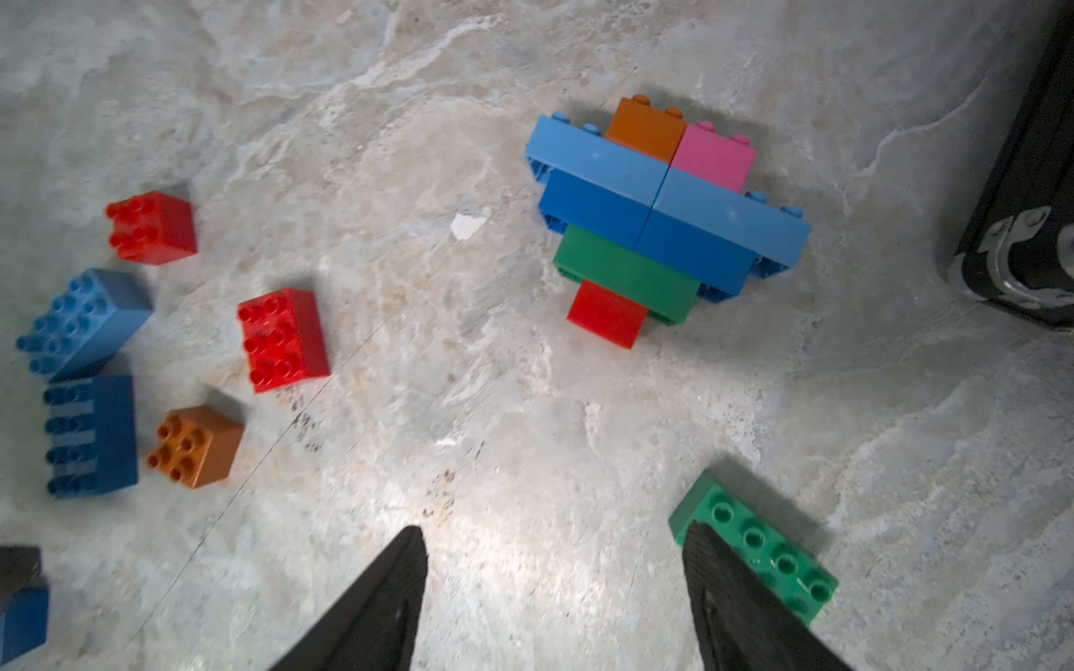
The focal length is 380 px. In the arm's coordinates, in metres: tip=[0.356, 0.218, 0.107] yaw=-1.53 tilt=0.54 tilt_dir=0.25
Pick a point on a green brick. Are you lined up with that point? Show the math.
Green brick: pixel (767, 546)
Going straight down, the gripper lands at: (569, 449)
Gap right in the picture ≈ 0.088 m
Gap up in the picture ≈ -0.032 m
Picture right, in the arm's axes = (cos(yaw), sin(yaw)) = (cos(-1.53), sin(-1.53)) = (0.041, -0.999)
Picture up, in the arm's axes = (-sin(yaw), cos(yaw)) = (0.999, 0.041)
Move = gap right × picture right + gap up × picture up = 0.088 × (0.041, -0.999) + (-0.032) × (0.999, 0.041) = (-0.028, -0.089) m
Goal = tip + move = (0.356, 0.218) + (-0.028, -0.089) = (0.328, 0.129) m
Distance to move = √((-0.028)² + (-0.089)²) = 0.093 m
Lined up (within 0.02 m)? 0.093 ≥ 0.02, so no
